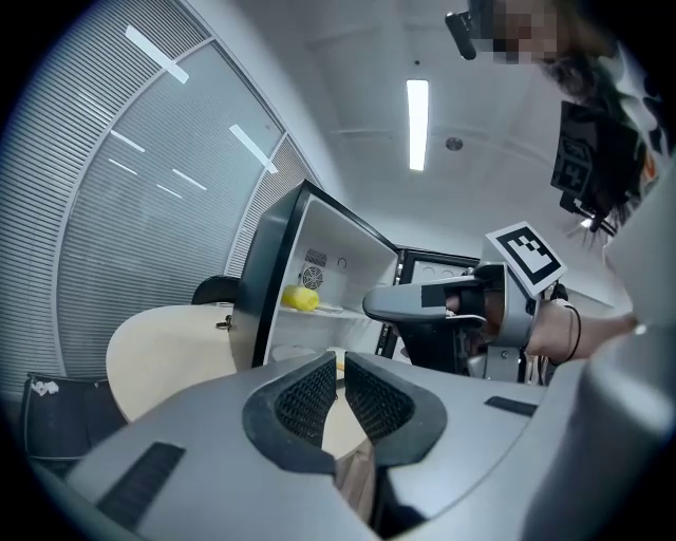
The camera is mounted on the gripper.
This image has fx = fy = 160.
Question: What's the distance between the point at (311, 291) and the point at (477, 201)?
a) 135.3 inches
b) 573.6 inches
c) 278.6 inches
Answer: a) 135.3 inches

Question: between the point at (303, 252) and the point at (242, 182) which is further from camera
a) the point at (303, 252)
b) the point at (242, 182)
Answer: b) the point at (242, 182)

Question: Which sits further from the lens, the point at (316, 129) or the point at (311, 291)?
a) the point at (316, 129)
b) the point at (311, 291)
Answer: a) the point at (316, 129)

